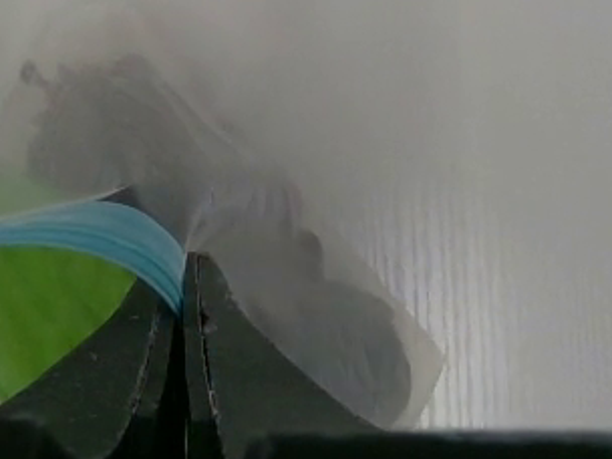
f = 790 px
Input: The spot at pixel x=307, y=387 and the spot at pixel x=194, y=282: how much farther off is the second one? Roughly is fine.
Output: 4 centimeters.
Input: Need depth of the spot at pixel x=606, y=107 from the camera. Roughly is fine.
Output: 33 centimeters.
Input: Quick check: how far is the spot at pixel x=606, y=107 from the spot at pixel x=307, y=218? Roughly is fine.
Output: 13 centimeters.
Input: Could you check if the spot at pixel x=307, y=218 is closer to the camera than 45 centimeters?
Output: Yep.
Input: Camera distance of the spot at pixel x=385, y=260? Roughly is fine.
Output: 32 centimeters.
